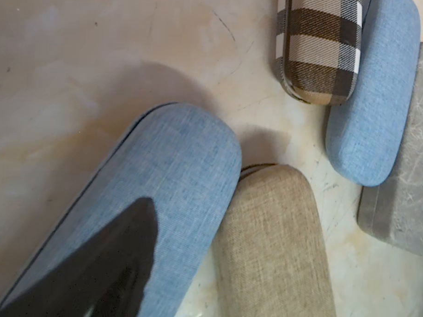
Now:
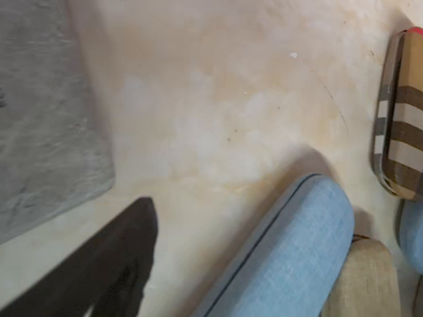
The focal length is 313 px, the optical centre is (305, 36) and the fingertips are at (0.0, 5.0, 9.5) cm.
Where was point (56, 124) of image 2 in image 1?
out of view
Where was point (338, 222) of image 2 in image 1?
[203, 161]
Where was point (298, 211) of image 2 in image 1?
[123, 164]
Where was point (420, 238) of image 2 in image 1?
[348, 145]
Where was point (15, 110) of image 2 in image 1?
out of view
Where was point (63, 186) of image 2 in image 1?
out of view
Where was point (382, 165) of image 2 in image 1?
[284, 70]
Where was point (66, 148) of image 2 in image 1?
out of view
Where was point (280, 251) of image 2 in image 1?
[88, 229]
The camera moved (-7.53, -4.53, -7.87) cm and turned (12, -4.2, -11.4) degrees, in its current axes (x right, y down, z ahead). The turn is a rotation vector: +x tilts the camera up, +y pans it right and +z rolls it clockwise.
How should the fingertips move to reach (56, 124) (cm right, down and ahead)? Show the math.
Match in image 1: out of view, so can't triangulate
Depth by eye ~ 13.9 cm
Right of the camera ~ -11.1 cm
Down from the camera ~ 3.7 cm
From the fingertips = (right, down, depth) - fingertips = (-11.1, 3.7, 13.9) - (0.0, 5.0, 9.5) = (-11.1, -1.3, 4.4) cm
Between the fingers? no
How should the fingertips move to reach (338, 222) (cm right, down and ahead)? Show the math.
Match in image 1: (203, 161)
Lens distortion: small
With the camera's turn undone = (203, 161) rotated by (-12, 4.2, 11.4) degrees = (187, 217)
Shift in x = 187 - 338 = -151 px
Pixels from centre = 187 - 305 = -118 px
Depth = (focal length * move right - pixels from centre * move ahead) / shift = (313 * (-7.53) - (-118) * (-7.87)) / (-151) = (-2356.89 - 928.66) / (-151) = -3285.55 / (-151) = 21.8 cm
Right of the camera ~ 2.3 cm
Down from the camera ~ 12.2 cm
From the fingertips = (right, down, depth) - fingertips = (2.3, 12.2, 21.8) - (0.0, 5.0, 9.5) = (2.3, 7.2, 12.3) cm
Between the fingers? no
